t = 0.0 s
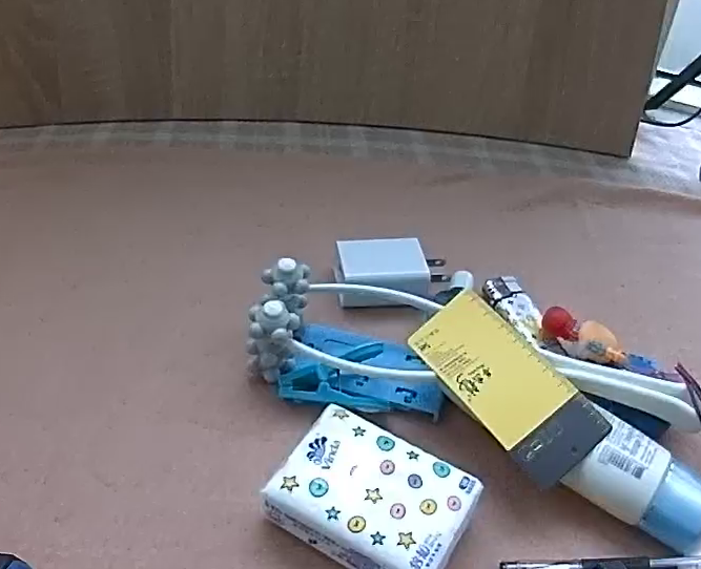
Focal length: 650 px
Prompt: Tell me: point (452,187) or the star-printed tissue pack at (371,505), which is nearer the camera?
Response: star-printed tissue pack at (371,505)

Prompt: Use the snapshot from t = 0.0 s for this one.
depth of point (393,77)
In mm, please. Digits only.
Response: 474

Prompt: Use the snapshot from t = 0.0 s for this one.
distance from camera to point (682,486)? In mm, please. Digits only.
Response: 251

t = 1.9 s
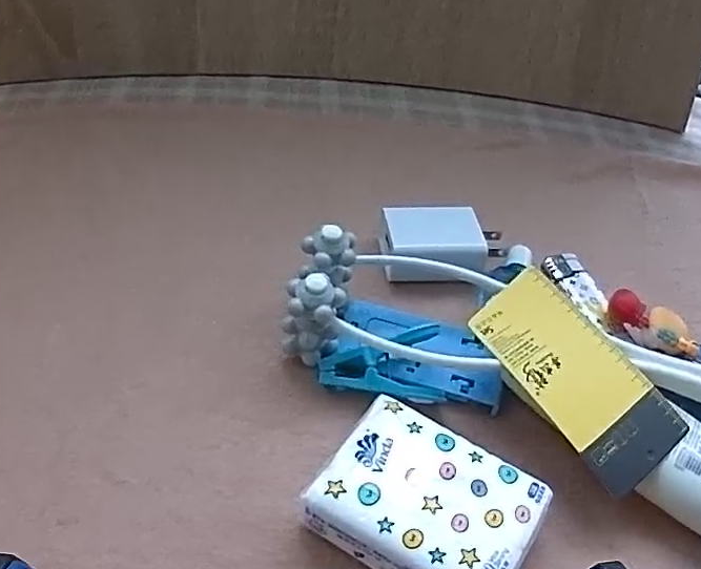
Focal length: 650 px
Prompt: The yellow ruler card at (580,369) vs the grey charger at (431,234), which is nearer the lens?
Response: yellow ruler card

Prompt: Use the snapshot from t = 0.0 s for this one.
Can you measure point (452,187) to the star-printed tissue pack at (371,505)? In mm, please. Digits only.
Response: 263

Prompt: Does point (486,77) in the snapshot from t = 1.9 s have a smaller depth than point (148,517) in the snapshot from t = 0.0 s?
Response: no

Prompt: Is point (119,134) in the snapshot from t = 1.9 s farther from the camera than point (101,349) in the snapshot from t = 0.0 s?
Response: yes

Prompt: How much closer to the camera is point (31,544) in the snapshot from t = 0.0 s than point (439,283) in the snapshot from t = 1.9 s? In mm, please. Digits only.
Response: 83

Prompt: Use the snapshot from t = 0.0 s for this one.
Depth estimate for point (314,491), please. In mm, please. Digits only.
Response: 236

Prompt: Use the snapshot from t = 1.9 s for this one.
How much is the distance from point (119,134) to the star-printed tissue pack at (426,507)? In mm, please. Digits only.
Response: 299

